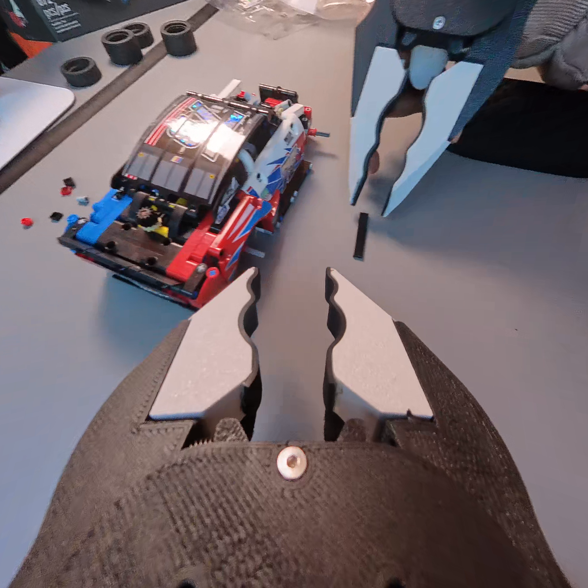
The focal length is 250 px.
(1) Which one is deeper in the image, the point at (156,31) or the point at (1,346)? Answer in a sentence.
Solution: The point at (156,31) is farther.
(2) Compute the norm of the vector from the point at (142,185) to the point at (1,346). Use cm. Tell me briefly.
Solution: Straight line: 16.0 cm.
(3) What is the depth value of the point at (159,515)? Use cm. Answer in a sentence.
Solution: It's 4.3 cm away.
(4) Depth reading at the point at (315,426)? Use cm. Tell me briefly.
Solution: Roughly 16.0 cm from the viewpoint.
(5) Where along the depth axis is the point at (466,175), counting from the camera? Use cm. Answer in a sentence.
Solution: Its depth is about 25.0 cm.
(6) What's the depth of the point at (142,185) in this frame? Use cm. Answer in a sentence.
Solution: That's 17.1 cm.
